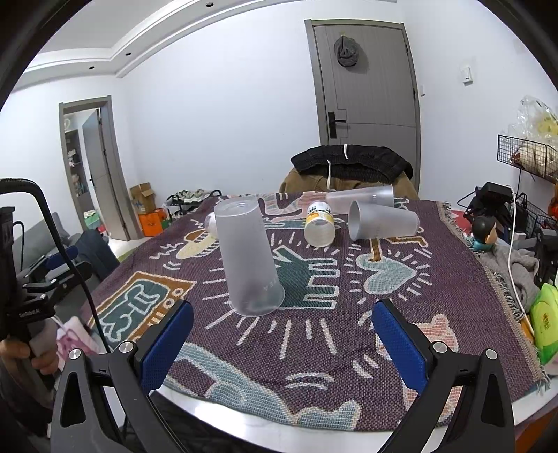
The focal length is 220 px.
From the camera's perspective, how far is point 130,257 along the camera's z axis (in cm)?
42.7

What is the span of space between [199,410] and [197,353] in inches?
3.21

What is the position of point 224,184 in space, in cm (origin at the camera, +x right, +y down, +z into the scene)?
(-59.7, -56.7, 209.1)

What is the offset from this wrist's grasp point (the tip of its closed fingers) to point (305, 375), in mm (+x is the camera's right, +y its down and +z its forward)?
(24, 111, 71)

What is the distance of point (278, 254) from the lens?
42.8 cm

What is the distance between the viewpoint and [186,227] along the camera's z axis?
0.59 metres

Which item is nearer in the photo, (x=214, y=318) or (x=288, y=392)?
(x=288, y=392)

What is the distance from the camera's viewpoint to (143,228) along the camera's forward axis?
2493 mm

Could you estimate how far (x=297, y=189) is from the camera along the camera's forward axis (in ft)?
2.82

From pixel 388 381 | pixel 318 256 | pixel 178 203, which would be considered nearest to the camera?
pixel 388 381

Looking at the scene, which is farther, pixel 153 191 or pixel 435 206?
pixel 153 191

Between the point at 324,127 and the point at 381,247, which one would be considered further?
the point at 324,127

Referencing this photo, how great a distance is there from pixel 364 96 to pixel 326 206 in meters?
1.54

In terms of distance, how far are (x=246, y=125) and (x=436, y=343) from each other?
2.04m

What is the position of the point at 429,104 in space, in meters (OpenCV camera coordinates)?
(1.092, -1.010, 1.076)

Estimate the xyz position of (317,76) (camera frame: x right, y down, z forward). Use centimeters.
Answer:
(28.8, -135.7, 139.2)

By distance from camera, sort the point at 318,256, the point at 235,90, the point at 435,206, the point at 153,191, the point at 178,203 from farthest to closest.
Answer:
the point at 153,191 → the point at 178,203 → the point at 235,90 → the point at 435,206 → the point at 318,256

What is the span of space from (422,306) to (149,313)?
43.0 centimetres

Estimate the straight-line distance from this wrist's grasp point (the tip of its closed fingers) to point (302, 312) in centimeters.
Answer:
16.7

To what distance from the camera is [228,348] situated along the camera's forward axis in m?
0.24

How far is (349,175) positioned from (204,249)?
0.61 meters

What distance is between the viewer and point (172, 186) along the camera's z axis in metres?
2.25

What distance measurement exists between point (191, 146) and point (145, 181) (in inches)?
36.23

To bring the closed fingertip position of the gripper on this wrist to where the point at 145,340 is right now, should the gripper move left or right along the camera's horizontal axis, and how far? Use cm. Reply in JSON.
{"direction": "left", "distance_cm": 5.6}

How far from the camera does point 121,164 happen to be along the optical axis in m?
2.08

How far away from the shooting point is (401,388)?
0.16 meters

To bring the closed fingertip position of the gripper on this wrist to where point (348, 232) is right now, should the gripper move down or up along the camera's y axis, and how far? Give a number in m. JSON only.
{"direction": "up", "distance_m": 0.054}
